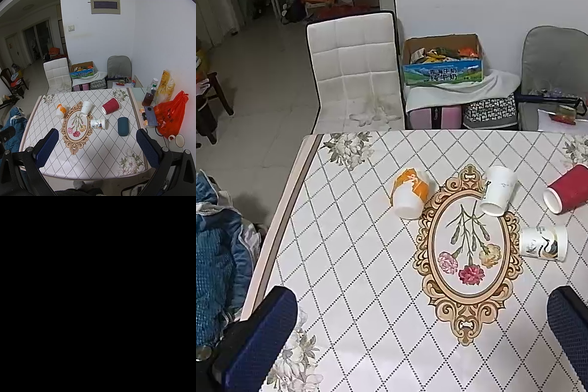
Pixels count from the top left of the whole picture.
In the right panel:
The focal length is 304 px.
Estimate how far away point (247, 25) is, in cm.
341.4
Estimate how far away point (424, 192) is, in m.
0.572
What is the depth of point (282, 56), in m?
2.546
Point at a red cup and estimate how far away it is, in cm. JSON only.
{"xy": [571, 188], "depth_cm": 54.5}
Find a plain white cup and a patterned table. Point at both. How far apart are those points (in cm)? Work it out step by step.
Plain white cup: pixel (499, 190), depth ≈ 56.3 cm
Patterned table: pixel (370, 337), depth ≈ 45.7 cm
Difference across the image ≈ 33.6 cm
Depth difference = 56.3 − 45.7 = 10.6 cm
Straight-line distance = √(difference across the image² + depth difference²) = √(33.6² + 10.6²) = 35.2 cm
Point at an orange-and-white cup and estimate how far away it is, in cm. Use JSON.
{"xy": [410, 187], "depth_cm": 56.1}
